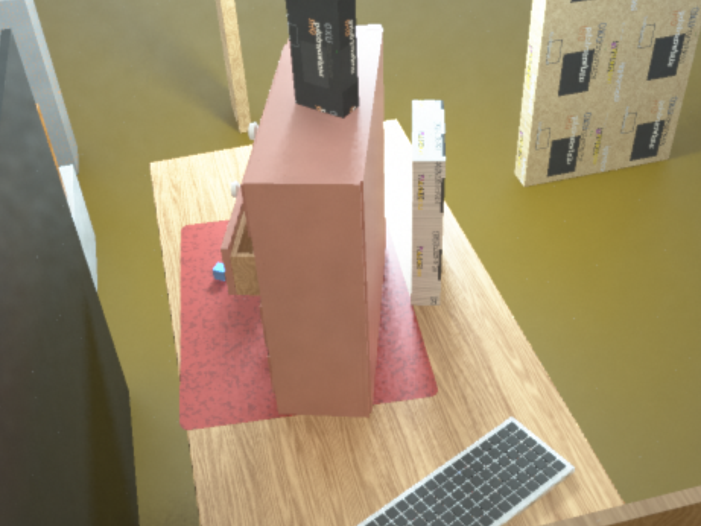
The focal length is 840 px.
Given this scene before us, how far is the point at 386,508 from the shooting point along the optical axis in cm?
121.8

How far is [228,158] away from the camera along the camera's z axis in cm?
198.9

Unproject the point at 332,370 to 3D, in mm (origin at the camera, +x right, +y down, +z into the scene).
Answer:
(-28, 167, 1302)

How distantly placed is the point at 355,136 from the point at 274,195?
15.3 centimetres

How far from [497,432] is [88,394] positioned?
2.945 ft

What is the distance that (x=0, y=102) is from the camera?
4.879ft

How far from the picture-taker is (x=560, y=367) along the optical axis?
2.45 m

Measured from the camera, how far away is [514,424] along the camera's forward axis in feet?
4.35

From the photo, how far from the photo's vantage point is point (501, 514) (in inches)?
47.26

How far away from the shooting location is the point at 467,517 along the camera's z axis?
1.20 metres

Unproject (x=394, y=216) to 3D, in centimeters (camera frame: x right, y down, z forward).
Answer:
(9.3, -9.8, 178.6)

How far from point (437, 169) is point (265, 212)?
0.37m

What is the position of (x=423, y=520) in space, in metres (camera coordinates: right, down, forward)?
(0.105, 0.370, 1.197)

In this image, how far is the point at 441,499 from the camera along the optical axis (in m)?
1.23

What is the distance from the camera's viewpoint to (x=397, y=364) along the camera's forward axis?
4.783ft

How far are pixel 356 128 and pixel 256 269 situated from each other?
0.815ft
